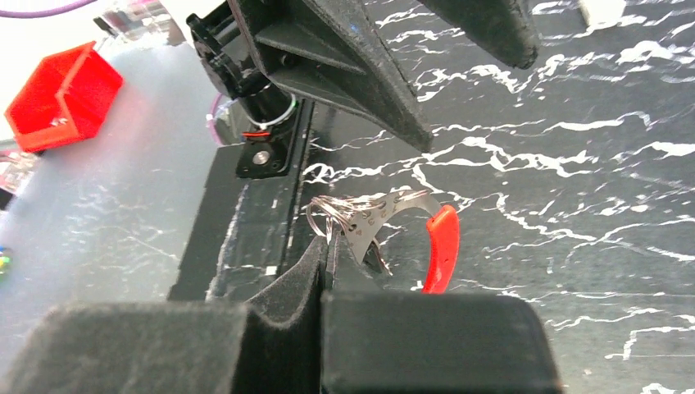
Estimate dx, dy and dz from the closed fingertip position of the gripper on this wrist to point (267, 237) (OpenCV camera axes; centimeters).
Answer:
(-7.7, 2.1, 22.5)

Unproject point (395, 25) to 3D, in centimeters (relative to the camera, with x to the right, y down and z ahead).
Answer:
(6.7, -25.0, 50.4)

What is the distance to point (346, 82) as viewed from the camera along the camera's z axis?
14.3 centimetres

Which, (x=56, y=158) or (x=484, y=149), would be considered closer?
(x=484, y=149)

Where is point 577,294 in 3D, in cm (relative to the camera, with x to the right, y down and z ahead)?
(17.0, 6.9, 26.2)

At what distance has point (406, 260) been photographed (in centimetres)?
31.4

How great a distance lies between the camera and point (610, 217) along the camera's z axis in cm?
28.3

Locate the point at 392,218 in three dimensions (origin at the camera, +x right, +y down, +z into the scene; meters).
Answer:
(0.043, 0.017, 0.340)

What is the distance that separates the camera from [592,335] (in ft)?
0.81

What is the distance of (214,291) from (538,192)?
32.0 cm

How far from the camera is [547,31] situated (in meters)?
0.41

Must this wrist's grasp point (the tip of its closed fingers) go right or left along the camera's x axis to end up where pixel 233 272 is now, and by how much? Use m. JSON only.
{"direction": "left", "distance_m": 0.110}

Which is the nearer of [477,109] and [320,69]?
[320,69]

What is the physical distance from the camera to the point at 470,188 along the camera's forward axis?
33.3 cm

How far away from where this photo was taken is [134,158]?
0.52 metres

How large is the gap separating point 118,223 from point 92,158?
17.6 cm

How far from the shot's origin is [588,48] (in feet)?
1.25

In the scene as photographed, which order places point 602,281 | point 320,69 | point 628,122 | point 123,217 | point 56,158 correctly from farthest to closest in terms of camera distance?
point 56,158 > point 123,217 > point 628,122 > point 602,281 > point 320,69

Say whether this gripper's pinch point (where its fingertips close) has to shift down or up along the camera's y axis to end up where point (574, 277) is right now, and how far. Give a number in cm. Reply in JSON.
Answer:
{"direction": "down", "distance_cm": 4.1}

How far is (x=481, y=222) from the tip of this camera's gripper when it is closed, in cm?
20.6

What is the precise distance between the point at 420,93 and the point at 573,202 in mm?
203

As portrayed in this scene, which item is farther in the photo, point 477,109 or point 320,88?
point 477,109

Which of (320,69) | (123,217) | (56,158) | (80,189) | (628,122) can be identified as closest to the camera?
(320,69)

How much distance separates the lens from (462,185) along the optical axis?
0.34 m

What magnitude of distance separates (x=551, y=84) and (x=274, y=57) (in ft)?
1.09

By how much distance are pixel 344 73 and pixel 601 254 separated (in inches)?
9.97

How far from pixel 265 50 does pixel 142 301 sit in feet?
1.11
